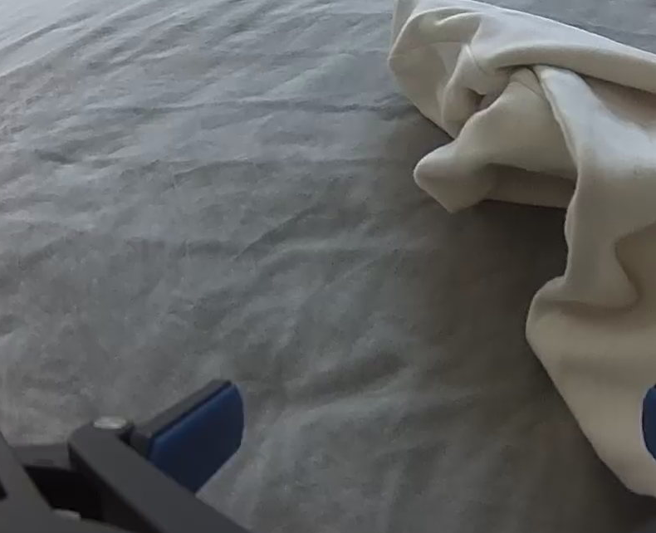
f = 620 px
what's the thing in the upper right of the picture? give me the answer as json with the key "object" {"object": "crumpled cream-coloured cloth, maybe a piece of clothing"}
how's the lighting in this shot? it's soft and a bit dim, brighter towards the upper left.
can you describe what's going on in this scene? a crumpled cream-coloured piece of fabric is lying on a wrinkled grey sheet, over on the right side. a dark gripper with blue-padded fingertips pokes in from the bottom left and the right edge. there isn't much else around.
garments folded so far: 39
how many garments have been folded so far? 39 garments
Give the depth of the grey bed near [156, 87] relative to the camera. 0.409 m from the camera.
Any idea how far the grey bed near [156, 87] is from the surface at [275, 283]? My estimate is 0.210 m.
